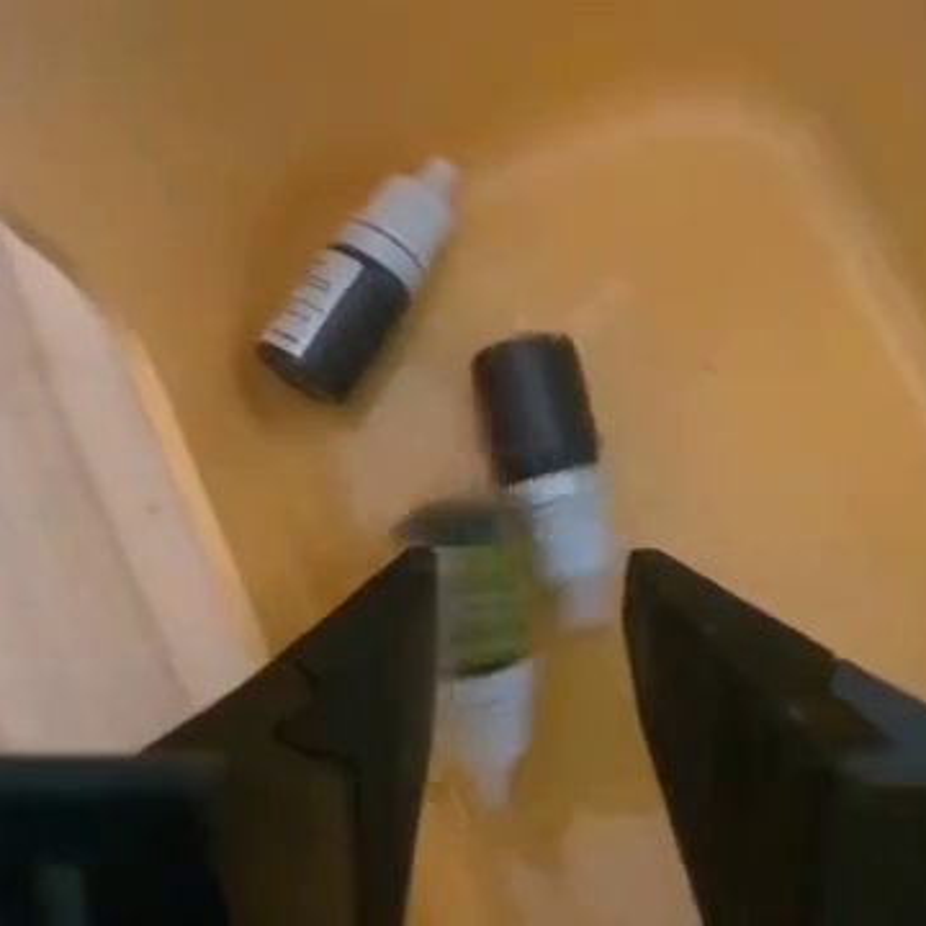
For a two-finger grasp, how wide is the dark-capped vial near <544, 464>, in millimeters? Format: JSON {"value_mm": 16}
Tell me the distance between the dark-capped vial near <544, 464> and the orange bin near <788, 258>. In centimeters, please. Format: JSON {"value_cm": 6.5}
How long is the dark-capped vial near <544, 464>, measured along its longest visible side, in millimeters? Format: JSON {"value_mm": 53}
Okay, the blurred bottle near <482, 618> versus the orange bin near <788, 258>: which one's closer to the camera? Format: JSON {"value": "blurred bottle"}
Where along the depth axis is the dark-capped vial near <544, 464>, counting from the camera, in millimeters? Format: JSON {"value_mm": 142}
